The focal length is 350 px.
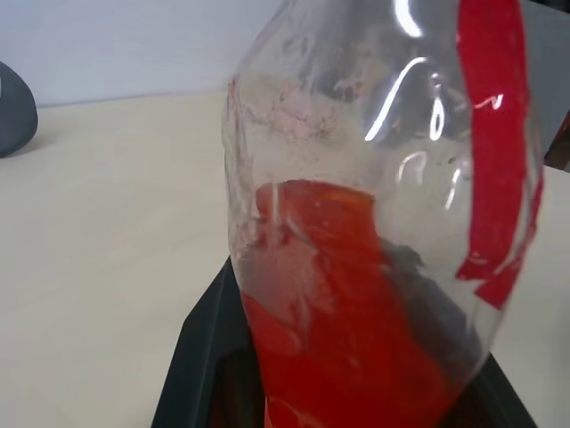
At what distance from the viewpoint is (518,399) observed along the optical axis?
0.066 meters

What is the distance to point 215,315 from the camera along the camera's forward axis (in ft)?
0.221

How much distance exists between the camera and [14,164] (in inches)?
14.13
